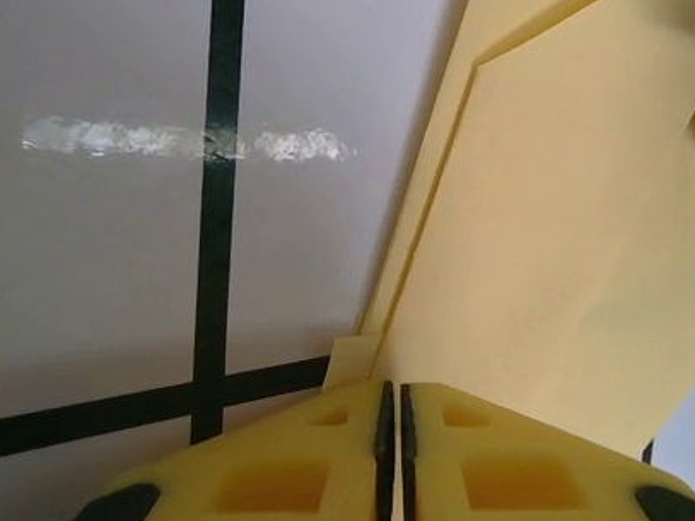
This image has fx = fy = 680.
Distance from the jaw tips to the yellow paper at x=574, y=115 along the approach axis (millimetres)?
37
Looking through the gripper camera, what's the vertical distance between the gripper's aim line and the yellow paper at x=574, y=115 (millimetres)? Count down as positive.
-29
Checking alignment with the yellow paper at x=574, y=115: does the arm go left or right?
right
